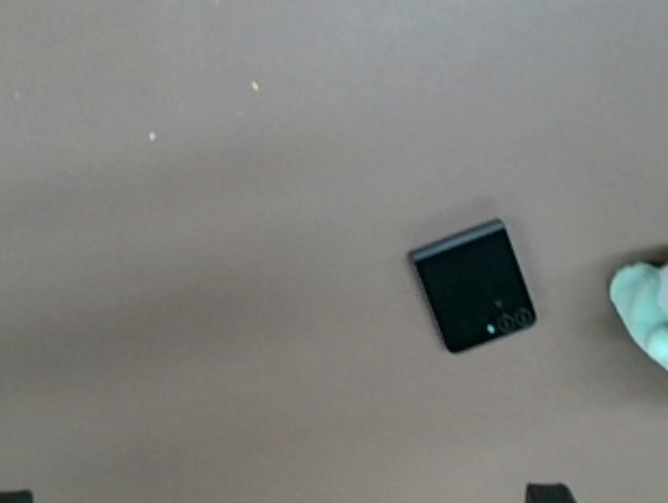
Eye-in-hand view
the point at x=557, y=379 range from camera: 64 cm
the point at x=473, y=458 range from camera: 65 cm
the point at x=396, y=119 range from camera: 59 cm
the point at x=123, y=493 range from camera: 66 cm
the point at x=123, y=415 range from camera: 64 cm
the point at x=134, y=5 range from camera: 57 cm
